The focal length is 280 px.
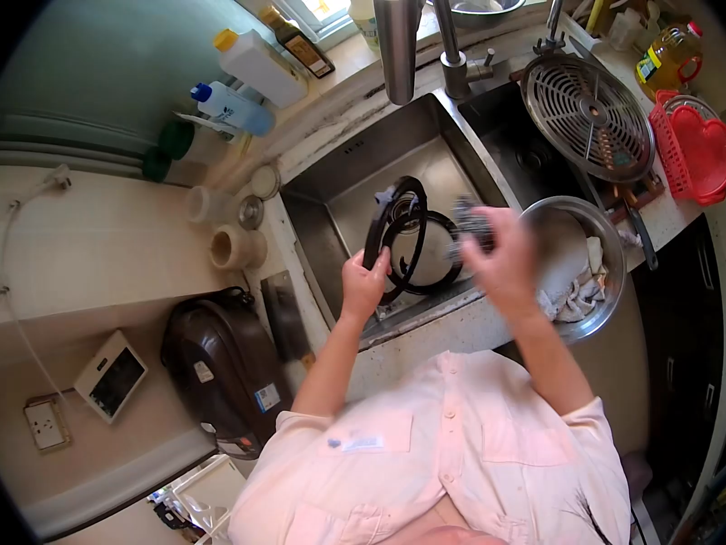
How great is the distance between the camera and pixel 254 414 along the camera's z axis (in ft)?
1.50

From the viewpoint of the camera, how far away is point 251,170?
615 millimetres

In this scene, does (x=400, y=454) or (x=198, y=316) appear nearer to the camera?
(x=400, y=454)

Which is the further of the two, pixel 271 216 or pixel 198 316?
pixel 271 216

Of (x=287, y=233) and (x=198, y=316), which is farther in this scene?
(x=287, y=233)

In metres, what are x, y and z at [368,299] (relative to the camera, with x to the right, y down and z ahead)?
(0.008, 0.036, 0.374)

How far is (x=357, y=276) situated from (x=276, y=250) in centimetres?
31.0

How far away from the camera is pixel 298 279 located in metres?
0.60

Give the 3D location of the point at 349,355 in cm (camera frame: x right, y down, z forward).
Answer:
(-2.0, 11.9, 38.7)

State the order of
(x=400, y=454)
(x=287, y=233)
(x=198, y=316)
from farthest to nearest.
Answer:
1. (x=287, y=233)
2. (x=198, y=316)
3. (x=400, y=454)

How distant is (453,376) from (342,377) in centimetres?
15.9

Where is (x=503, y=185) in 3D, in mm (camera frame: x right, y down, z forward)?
(252, -160, 442)

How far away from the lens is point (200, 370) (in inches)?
16.78

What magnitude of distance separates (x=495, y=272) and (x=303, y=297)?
431mm

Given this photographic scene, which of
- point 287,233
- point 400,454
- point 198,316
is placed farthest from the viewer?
point 287,233

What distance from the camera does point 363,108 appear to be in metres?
0.53

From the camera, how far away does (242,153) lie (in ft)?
1.85

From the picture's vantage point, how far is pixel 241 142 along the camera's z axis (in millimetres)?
545

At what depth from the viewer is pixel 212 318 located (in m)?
0.48

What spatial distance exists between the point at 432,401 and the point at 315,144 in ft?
1.80

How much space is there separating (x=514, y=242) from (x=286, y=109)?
1.685 feet

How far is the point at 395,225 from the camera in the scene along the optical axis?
28.50 inches

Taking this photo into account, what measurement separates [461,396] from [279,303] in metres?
0.45
